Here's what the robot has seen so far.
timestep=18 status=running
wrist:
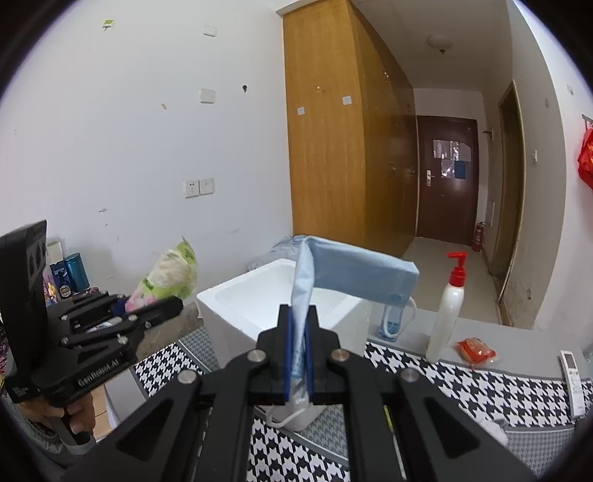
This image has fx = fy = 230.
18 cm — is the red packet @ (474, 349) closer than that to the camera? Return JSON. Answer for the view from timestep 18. {"estimate": false}
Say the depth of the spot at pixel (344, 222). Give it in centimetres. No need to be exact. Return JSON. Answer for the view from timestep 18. {"estimate_cm": 149}
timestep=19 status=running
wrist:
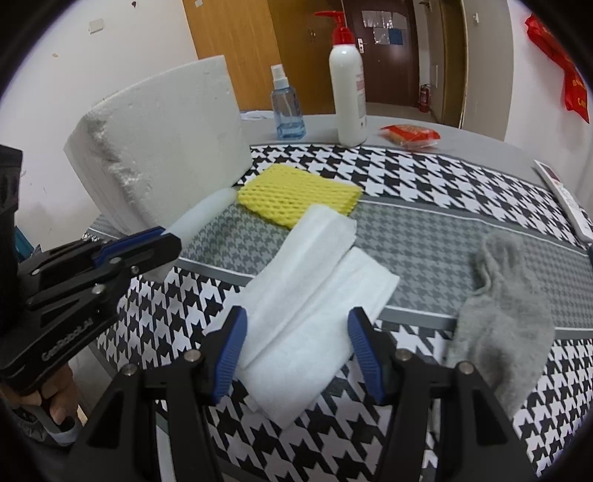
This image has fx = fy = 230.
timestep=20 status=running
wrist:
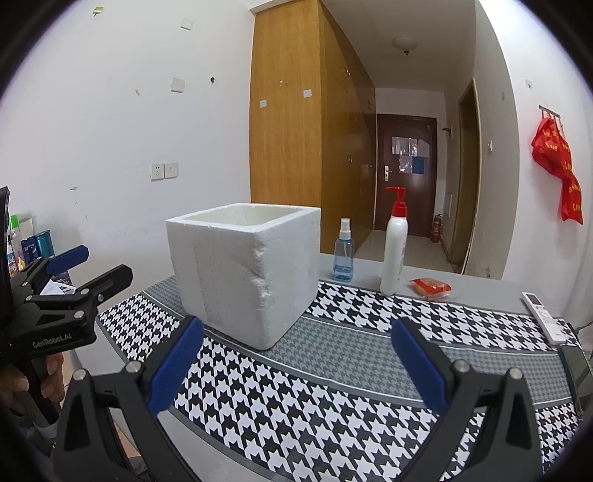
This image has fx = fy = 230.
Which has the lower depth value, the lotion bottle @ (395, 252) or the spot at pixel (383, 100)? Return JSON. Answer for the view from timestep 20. {"estimate": "lotion bottle @ (395, 252)"}
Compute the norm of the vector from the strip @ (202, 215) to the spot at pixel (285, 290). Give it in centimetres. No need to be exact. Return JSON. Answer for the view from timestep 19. {"estimate_cm": 9}
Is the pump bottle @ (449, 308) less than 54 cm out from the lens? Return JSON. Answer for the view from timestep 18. {"estimate": true}
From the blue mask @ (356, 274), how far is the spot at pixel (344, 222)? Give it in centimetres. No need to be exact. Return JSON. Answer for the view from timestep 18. {"estimate_cm": 140}
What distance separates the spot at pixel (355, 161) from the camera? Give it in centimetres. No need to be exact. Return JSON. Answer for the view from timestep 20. {"estimate_cm": 222}
